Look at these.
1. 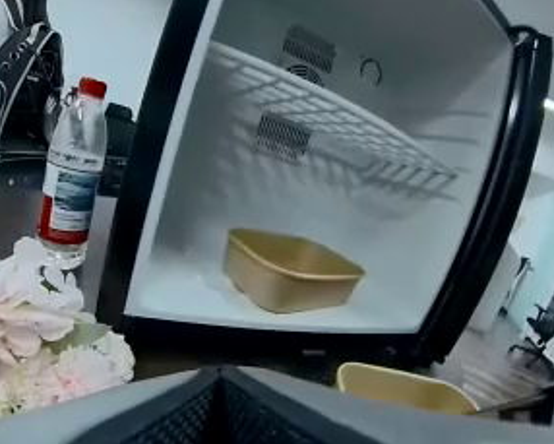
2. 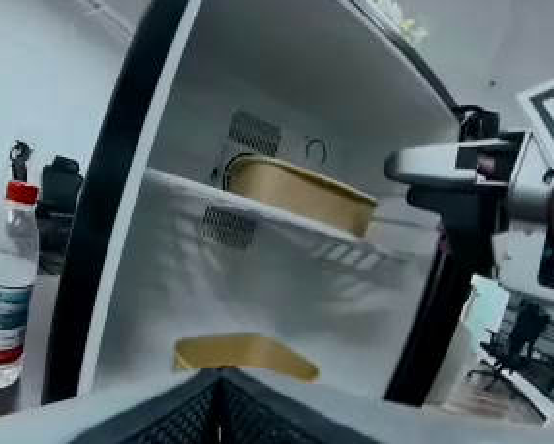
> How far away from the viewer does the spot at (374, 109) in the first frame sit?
Around 50.3 centimeters.
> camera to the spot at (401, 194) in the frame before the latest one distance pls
The camera is 45.5 centimeters from the spot at (401, 194) in the frame before the latest one.
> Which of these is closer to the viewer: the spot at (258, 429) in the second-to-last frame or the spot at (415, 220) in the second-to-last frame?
I'd say the spot at (258, 429) in the second-to-last frame.
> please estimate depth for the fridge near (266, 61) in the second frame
Estimated at 32.8 centimeters.
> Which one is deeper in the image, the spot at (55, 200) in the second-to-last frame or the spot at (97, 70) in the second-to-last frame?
The spot at (97, 70) in the second-to-last frame sits farther back.
